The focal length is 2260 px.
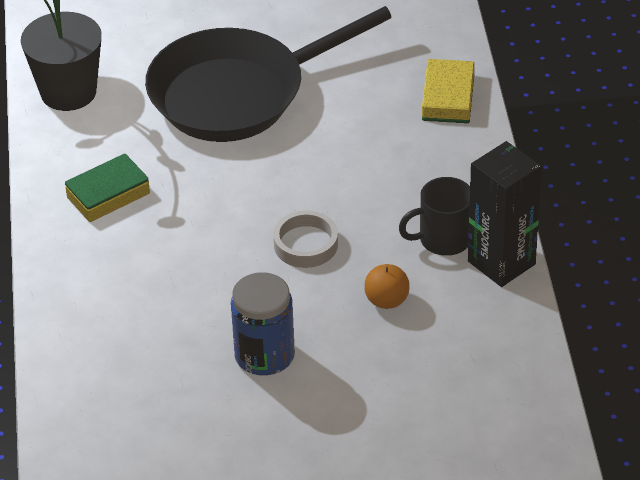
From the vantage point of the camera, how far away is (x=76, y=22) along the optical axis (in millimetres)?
3466

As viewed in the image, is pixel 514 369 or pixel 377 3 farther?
pixel 377 3

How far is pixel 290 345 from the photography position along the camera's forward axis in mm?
3081

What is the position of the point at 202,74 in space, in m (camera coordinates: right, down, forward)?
(-0.184, -0.259, 3.537)

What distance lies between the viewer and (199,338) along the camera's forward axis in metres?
3.150

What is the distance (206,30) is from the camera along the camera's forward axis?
3.549m

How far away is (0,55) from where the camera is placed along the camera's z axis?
4559mm

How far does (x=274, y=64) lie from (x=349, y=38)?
12.4 centimetres

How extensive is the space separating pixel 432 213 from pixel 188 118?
47.2cm

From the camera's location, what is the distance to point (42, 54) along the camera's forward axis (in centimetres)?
341.5

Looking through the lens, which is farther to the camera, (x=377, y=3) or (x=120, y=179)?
(x=377, y=3)

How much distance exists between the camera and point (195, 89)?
351.3 cm

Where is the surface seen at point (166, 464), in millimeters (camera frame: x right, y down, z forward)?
(-203, 297, 2993)

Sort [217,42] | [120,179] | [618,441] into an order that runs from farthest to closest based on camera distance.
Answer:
1. [618,441]
2. [217,42]
3. [120,179]

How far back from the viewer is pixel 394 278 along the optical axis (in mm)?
3145

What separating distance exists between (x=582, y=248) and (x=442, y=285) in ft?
3.206

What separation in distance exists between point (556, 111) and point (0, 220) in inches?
43.02
